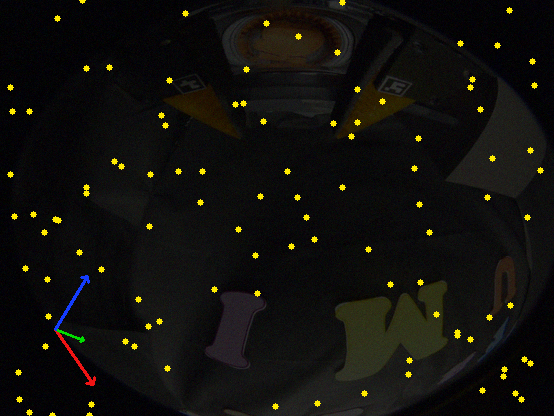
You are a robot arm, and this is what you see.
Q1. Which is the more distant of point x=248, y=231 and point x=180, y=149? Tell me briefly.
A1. Point x=180, y=149, by depth.

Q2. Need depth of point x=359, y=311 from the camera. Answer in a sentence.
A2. The depth is 36 cm.

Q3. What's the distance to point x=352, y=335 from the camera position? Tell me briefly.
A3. Depth: 33 cm.

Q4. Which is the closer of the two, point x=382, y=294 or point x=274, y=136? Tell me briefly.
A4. Point x=382, y=294, it seems.

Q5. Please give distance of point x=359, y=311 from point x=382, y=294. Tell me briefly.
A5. Around 8 cm, point to point.

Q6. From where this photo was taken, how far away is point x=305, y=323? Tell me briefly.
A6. Roughly 38 cm from the viewpoint.

